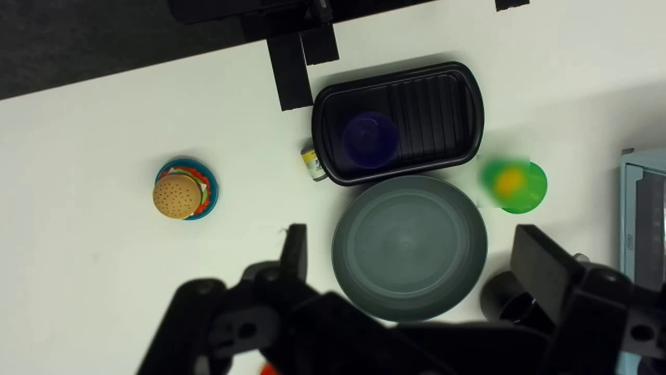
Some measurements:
Could you work out the distance between point (399,35) and point (213,35)? (Unit: cm) Round it. Leave out the unit.
Answer:
99
Would you say point (213,35) lies more than 100 cm from where the camera is? Answer yes or no.
Answer:
yes
Along the viewing direction, how far away is point (399,35)? (Unit: cm) Round it. Leave out the unit.
Answer:
57
Distance of point (524,280) from the lens? (Unit: cm) Round it. Leave out the unit.
Answer:
15
